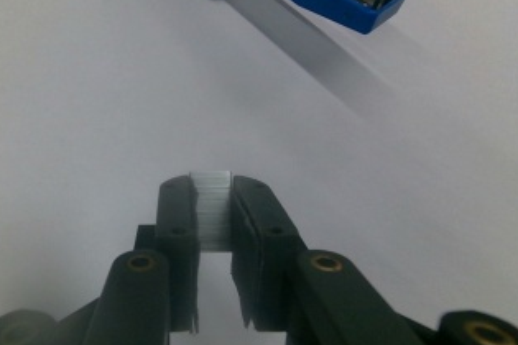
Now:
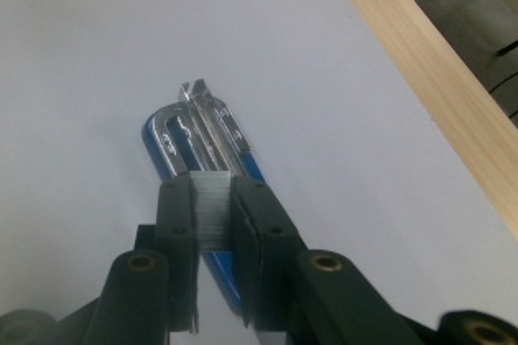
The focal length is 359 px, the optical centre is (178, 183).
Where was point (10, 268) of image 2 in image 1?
[0, 13]
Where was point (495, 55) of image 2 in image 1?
out of view
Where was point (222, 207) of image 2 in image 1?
moved
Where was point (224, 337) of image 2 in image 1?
[207, 15]
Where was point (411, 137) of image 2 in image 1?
out of view
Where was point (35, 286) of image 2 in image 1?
[26, 19]
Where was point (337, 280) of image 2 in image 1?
on the gripper
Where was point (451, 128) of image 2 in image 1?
out of view
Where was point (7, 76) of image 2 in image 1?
out of view
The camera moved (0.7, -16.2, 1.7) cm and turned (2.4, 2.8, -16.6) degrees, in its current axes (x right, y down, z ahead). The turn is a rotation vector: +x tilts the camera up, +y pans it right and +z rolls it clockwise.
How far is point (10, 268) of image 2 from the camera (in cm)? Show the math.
In image 1: (0, 13)
Lens distortion: small
With the camera's turn undone = (0, 13) rotated by (-2.4, -2.8, 16.6) degrees = (37, -18)
Parallax in y = -18 − 268 = -286 px
Pixels from centre = -18 − 183 = -201 px
Depth = (focal length × move down − pixels from centre × move ahead) / parallax = (359 × (-16.2) − (-201) × 1.7) / (-286) = (-5815.8 − (-341.7)) / (-286) = -5474.1 / (-286) = 19.1 cm
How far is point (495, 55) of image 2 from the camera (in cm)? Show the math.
In image 1: out of view, so can't triangulate
Estimated depth ≈ 137.1 cm
